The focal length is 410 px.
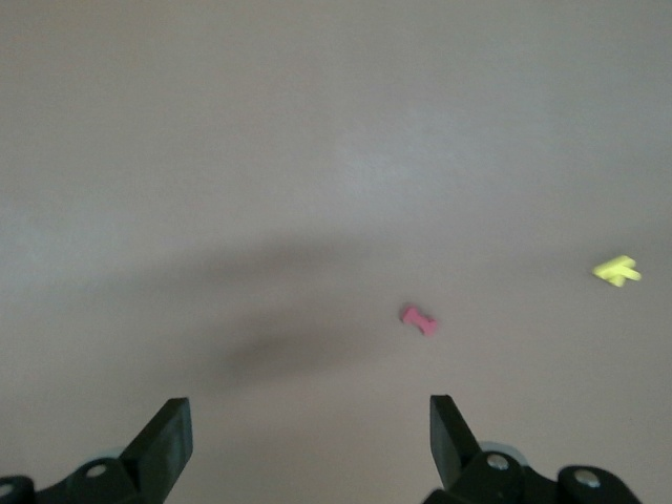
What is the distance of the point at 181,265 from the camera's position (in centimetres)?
36.2

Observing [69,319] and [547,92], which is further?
[69,319]

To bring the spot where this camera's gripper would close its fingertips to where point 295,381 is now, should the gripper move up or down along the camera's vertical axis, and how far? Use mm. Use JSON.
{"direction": "down", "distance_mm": 57}

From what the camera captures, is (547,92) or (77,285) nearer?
(547,92)

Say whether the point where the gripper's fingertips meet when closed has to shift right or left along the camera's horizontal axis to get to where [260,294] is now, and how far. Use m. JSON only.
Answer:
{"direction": "left", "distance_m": 0.059}

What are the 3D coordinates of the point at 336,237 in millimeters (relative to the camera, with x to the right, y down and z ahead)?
(-2, -14, 357)

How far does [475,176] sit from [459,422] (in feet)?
0.871

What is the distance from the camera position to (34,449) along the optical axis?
0.382 m

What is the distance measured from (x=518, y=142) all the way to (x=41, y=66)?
0.415 metres

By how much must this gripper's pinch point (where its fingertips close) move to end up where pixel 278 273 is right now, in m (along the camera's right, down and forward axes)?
(-0.042, -0.042, 0.198)

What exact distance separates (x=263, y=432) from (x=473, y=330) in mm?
215

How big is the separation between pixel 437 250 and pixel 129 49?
0.316 metres

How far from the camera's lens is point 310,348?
0.368 m

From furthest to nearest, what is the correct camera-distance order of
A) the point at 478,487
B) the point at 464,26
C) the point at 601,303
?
the point at 601,303 → the point at 464,26 → the point at 478,487

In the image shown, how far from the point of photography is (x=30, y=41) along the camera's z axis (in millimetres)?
345

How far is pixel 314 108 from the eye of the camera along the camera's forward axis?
346mm

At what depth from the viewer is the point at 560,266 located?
0.356m

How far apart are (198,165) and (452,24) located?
0.245m

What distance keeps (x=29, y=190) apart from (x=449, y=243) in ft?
1.230

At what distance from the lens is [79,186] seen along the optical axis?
0.357 metres

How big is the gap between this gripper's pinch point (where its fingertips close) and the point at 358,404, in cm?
22.5

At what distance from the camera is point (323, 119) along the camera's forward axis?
1.138 feet

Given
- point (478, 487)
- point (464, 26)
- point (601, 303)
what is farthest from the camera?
point (601, 303)

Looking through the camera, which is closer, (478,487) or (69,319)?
(478,487)

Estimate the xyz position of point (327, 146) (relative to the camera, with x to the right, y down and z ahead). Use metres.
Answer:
(-0.010, -0.092, 0.349)

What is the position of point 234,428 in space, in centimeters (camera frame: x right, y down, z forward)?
(-9.7, 16.4, 37.7)

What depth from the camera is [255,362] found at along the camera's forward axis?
37.0 cm
